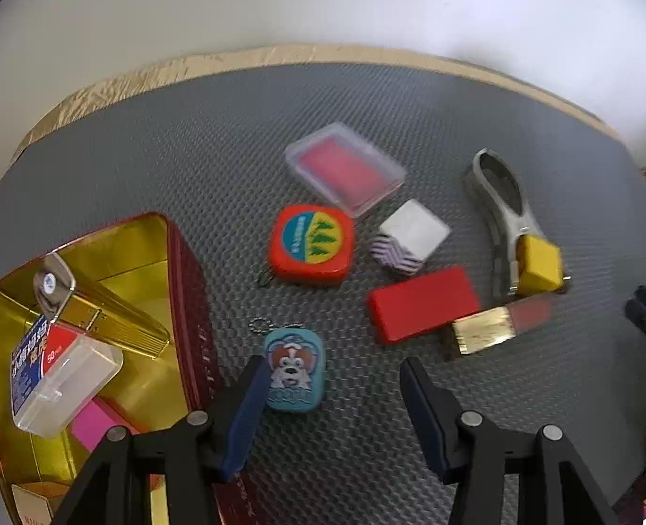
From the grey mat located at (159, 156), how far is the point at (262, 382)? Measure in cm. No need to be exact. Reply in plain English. About 21cm, straight-line.
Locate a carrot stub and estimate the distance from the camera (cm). This photo doesn't show any carrot stub.
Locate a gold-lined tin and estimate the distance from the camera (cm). (150, 260), 16cm
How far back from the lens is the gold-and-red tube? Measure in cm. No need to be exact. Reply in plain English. Depth: 14cm.
